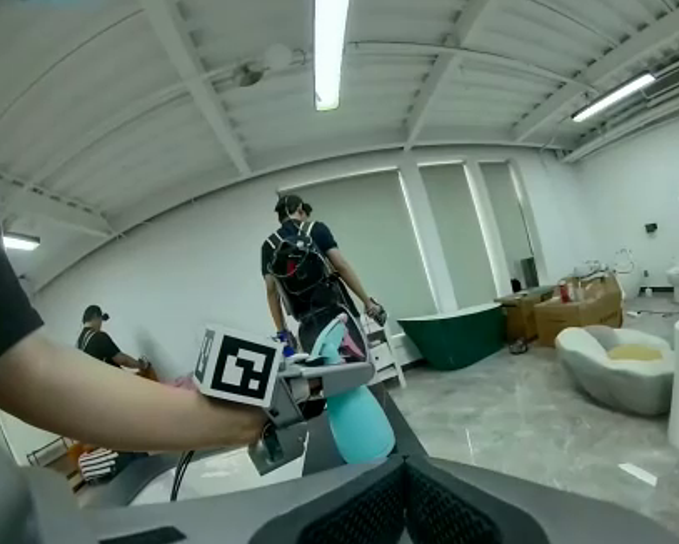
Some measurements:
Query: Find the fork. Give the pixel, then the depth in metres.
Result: Can't see any fork.
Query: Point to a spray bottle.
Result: (x=362, y=426)
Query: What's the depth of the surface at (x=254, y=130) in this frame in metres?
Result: 2.56 metres.
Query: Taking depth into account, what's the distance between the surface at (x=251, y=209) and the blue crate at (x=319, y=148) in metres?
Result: Not found.
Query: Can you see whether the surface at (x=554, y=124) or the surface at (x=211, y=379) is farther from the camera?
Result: The surface at (x=554, y=124).
